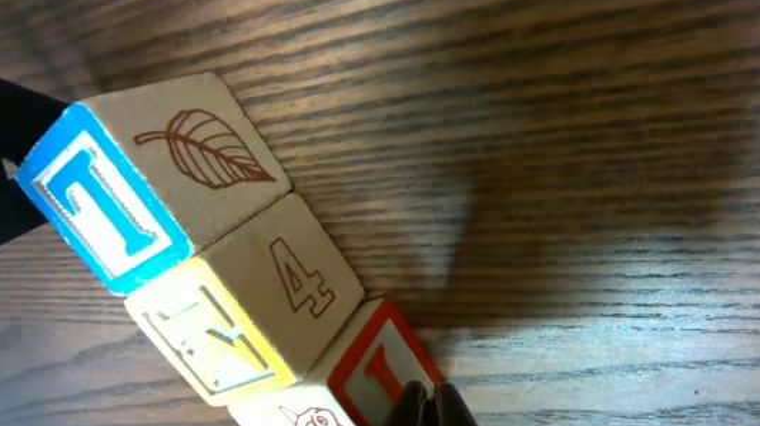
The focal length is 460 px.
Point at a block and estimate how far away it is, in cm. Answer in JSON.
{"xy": [151, 170], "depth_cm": 7.7}
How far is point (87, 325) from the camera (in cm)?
16.0
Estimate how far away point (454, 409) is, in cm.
7.8
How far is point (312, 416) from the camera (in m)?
0.091
